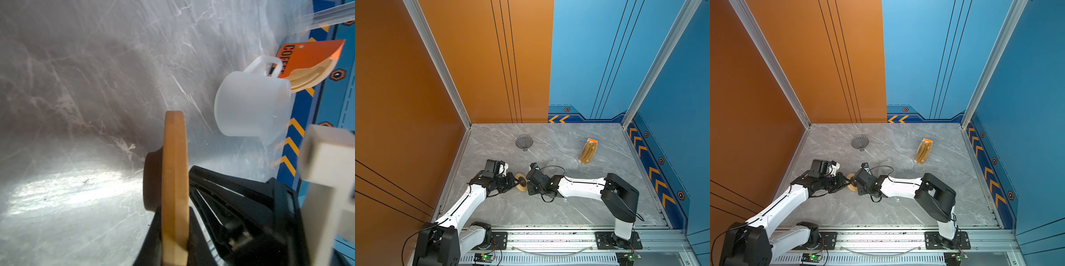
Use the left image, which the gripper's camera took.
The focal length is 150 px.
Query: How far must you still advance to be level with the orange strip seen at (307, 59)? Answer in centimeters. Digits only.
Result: 30.6
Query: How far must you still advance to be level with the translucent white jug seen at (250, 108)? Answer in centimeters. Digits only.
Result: 13.3
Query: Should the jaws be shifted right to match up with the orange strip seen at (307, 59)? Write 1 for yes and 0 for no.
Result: 1
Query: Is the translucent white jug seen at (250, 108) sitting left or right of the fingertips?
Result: right
